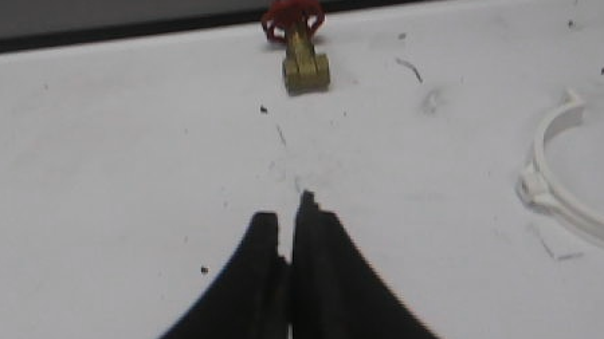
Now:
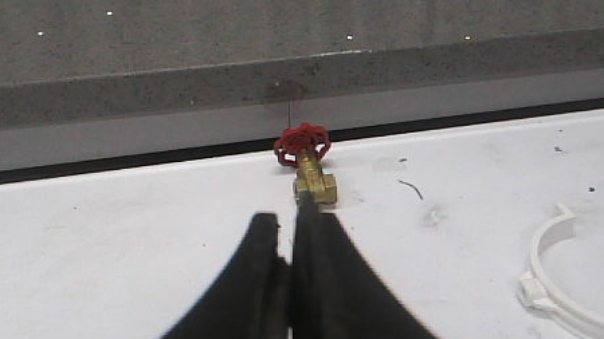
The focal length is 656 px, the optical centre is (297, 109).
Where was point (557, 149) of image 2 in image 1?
[571, 24]
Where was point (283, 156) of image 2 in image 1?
[272, 31]
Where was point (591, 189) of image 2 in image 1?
[603, 71]
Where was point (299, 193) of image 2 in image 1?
[289, 74]
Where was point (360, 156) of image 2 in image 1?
[356, 31]
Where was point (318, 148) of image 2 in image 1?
[310, 22]
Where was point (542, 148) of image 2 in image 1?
[555, 22]
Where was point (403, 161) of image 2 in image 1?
[402, 38]
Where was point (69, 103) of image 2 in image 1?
out of view
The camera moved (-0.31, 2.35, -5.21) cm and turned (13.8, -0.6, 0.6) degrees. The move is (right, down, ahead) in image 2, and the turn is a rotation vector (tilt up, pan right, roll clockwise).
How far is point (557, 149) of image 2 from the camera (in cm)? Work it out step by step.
Same point in image 1: (571, 24)
Lens distortion: small
Corrected for the turn = (571, 24) rotated by (-13.8, 0.6, -0.6) degrees = (578, 180)
Disparity in y = 180 - 149 = 31 px
Pixels from centre = 180 - 109 = 71 px
Depth = (focal length × move down - pixels from centre × move ahead) / disparity = (656 × 2.35 - 71 × (-5.21)) / 31 = (1541.6 - (-369.91)) / 31 = 1911.51 / 31 = 61.7 cm
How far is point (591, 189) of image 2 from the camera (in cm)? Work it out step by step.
Same point in image 1: (603, 71)
Lens distortion: small
Corrected for the turn = (603, 71) rotated by (-13.8, 0.6, -0.6) degrees = (616, 227)
Disparity in y = 227 - 189 = 38 px
Pixels from centre = 227 - 109 = 118 px
Depth = (focal length × move down - pixels from centre × move ahead) / disparity = (656 × 2.35 - 118 × (-5.21)) / 38 = (1541.6 - (-614.78)) / 38 = 2156.38 / 38 = 56.7 cm
